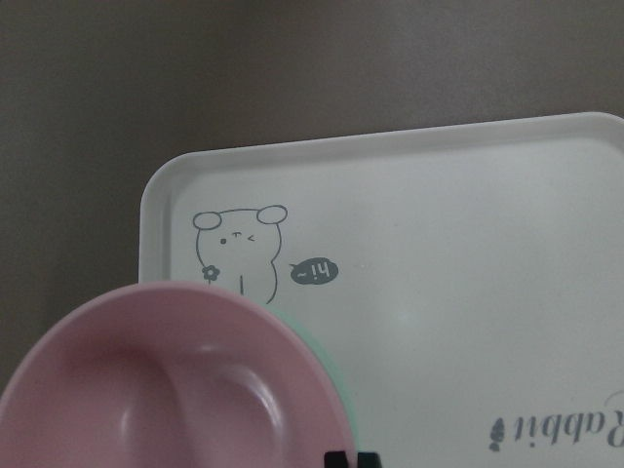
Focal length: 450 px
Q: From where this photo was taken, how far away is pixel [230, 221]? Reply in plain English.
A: Pixel [230, 221] sits about 0.283 m away.
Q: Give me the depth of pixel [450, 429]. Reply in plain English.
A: Depth: 0.241 m.
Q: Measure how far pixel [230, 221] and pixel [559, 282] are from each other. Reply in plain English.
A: That's roughly 0.195 m.
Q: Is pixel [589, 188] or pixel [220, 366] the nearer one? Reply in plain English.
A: Closer: pixel [220, 366]
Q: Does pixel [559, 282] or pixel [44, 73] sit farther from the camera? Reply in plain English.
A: My answer is pixel [44, 73].
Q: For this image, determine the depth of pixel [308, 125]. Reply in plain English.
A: Close to 0.295 m.
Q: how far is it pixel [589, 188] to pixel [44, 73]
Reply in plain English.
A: That's roughly 0.375 m.
